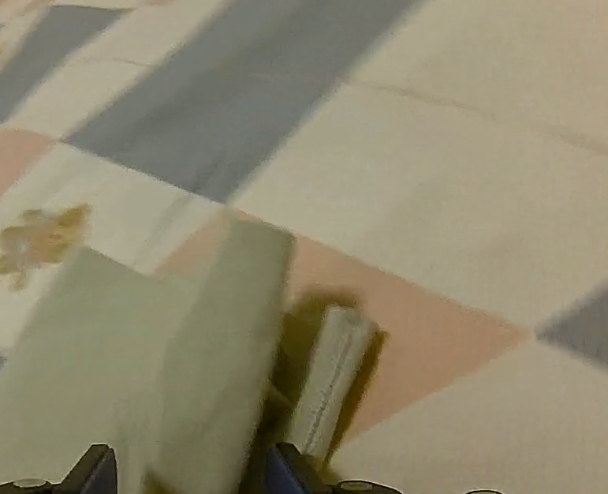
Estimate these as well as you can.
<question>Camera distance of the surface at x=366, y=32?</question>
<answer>That's 228 mm.</answer>
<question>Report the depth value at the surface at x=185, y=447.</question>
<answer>Somewhere near 139 mm.</answer>
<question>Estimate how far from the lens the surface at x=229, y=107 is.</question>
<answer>Close to 264 mm.</answer>
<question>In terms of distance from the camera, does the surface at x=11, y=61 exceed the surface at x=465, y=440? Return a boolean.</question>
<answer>True</answer>
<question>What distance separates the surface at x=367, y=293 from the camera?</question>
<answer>Depth: 189 mm.</answer>
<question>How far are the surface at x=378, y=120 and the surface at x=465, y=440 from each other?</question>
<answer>Best guess: 115 mm.</answer>
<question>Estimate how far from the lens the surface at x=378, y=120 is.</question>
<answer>Estimated at 211 mm.</answer>
